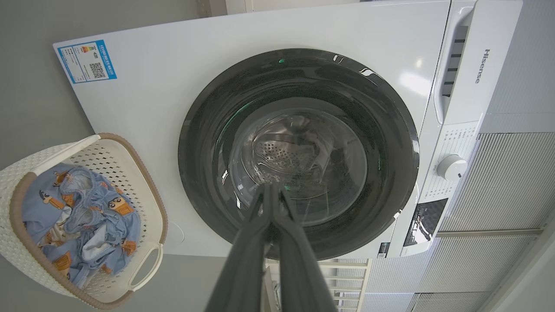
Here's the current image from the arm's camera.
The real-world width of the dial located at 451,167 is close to 5.1 cm.
